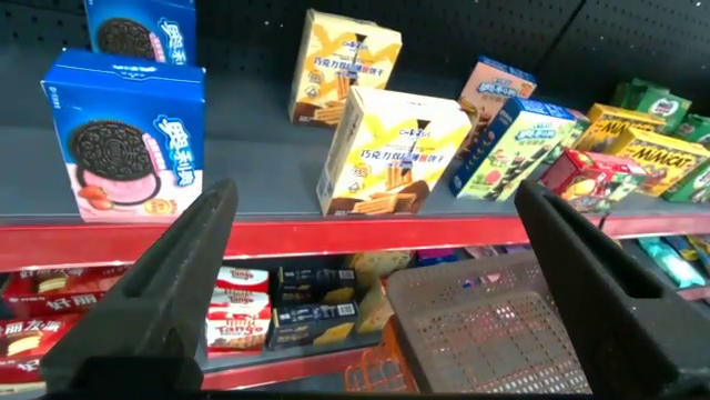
Is the separation between the cart basket near column 487, row 332 and the camera under 30 cm? No
Along the viewing direction, how far away is the surface at column 189, row 79? Answer in a sentence. Relative to the camera, the surface at column 189, row 79 sits at a depth of 25.2 cm.
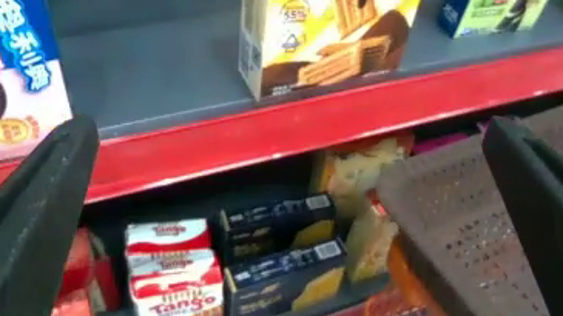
Is the separation between the surface at column 170, row 137 and the camera under 20 cm? No
Along the viewing direction, how far away is the surface at column 398, row 173? Answer in a sentence. Relative to the camera, the surface at column 398, row 173 sits at a depth of 41.8 cm.
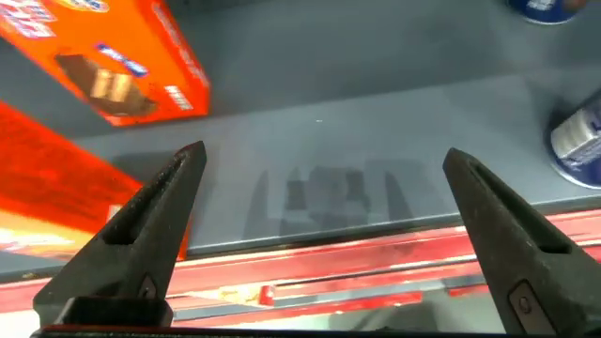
Is the separation between the bare grey shelf board near column 357, row 112 and the camera under 57 cm? Yes
Along the viewing direction, how far away is the surface at column 58, row 115? Answer in a sentence. Relative to the camera, the surface at column 58, row 115 sits at a depth of 32.6 cm.
